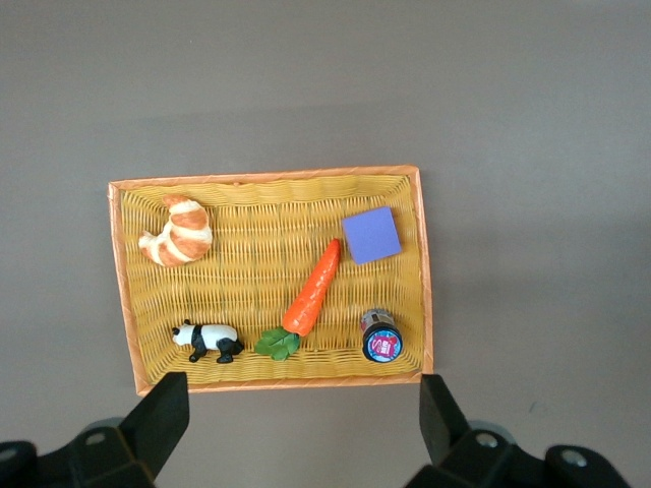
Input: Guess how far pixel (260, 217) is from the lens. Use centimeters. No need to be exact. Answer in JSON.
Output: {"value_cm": 55}
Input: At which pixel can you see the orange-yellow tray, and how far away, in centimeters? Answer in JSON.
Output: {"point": [417, 254], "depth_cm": 51}
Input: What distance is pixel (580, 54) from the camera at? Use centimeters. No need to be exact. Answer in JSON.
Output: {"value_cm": 54}
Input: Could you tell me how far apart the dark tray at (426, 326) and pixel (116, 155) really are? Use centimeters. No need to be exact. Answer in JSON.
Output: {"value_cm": null}
